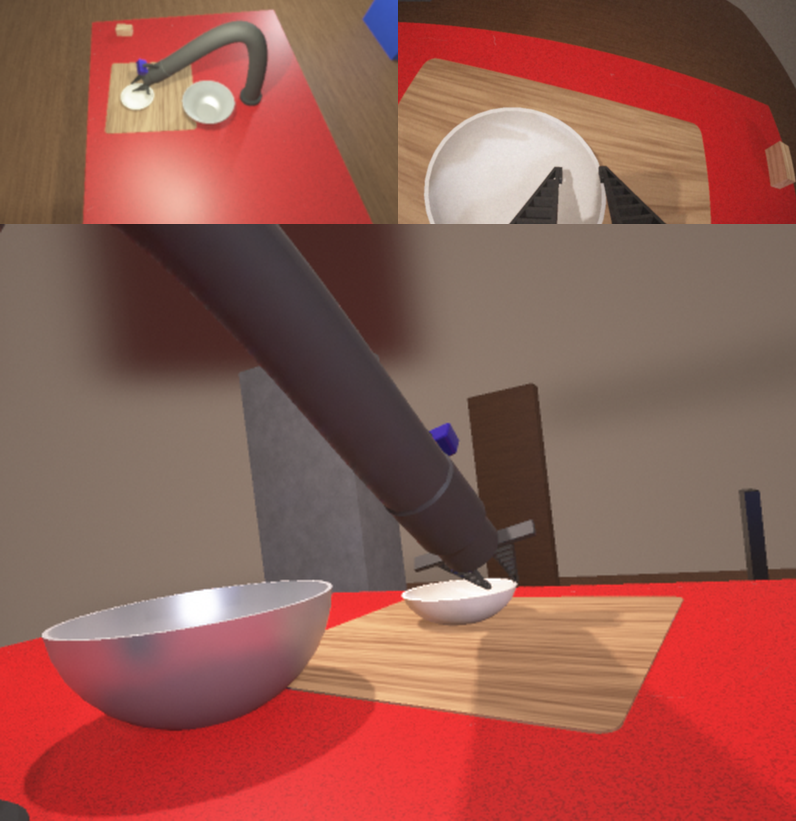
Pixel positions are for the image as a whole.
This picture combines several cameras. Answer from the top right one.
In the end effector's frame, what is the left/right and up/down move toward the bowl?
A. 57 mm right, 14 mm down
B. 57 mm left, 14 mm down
B

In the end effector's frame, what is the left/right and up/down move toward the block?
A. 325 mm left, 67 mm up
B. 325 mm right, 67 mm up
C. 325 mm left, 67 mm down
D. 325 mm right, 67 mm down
D

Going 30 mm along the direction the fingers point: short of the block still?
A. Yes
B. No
A

